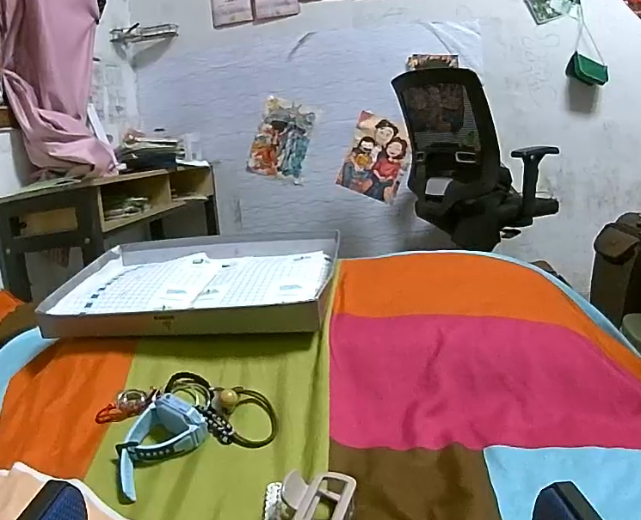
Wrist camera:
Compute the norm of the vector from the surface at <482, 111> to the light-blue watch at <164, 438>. Roughly 155.7 cm
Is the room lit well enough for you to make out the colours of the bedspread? Yes, it's lit clearly enough
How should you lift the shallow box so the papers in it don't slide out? Keep it level, gripping opposite sides
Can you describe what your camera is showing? A bed with a colourful striped cover holds a shallow box of papers, a light-blue watch, some hair ties or bands and a hair clip, with a black office chair, a desk and pictures on the wall behind it.
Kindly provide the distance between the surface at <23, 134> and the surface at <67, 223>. Roughly 42.2 cm
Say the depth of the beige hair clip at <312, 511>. Roughly 35.3 cm
